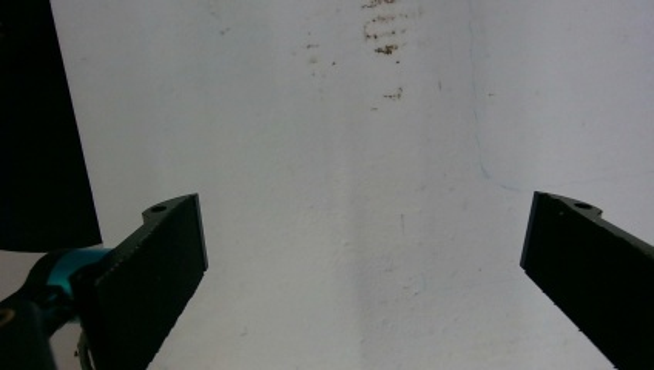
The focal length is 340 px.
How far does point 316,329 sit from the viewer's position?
275 millimetres

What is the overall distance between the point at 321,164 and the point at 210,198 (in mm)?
90

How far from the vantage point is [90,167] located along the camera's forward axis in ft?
0.849

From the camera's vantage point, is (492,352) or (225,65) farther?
(492,352)

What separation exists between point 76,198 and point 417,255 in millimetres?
338

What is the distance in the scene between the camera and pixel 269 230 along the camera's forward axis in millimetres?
264

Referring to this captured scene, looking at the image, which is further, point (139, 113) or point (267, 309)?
point (267, 309)

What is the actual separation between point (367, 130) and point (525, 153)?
0.122m

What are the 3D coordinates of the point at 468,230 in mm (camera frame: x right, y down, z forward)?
(112, 36, 264)

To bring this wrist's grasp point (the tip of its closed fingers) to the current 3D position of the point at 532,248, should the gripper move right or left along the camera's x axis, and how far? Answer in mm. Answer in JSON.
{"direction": "right", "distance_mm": 50}

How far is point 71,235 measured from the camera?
36.3 centimetres

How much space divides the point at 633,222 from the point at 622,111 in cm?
8.8

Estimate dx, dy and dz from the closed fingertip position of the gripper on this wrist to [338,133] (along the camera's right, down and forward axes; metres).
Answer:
(0.000, -0.045, 0.141)

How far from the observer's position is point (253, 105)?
0.251m

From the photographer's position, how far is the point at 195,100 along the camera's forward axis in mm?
251

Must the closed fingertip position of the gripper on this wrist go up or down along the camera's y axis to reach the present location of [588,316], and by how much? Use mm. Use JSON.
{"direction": "down", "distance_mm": 24}

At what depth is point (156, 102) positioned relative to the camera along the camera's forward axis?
25.1cm

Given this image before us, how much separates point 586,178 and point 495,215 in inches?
2.96

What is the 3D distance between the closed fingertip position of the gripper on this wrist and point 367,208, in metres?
0.151

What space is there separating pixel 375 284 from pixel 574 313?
19.7 centimetres

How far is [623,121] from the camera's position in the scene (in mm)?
252

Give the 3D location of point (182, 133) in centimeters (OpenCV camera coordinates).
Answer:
(-10.9, -3.9, 25.4)

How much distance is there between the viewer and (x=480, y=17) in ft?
0.795

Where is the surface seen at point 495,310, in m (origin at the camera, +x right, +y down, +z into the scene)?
(0.139, 0.104, 0.273)

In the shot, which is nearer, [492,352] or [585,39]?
[585,39]
